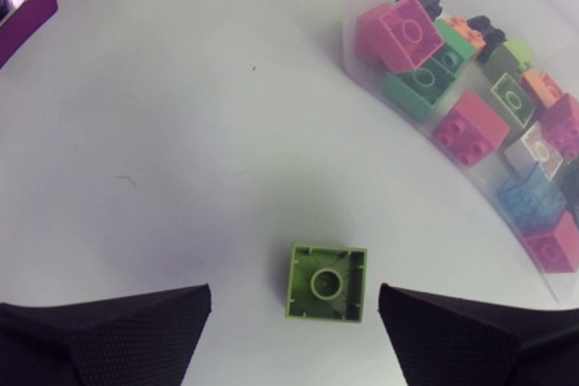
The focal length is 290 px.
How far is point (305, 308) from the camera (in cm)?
11.8
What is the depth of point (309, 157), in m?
0.153
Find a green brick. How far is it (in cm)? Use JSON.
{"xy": [326, 282], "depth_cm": 12.1}
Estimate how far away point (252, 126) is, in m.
0.158
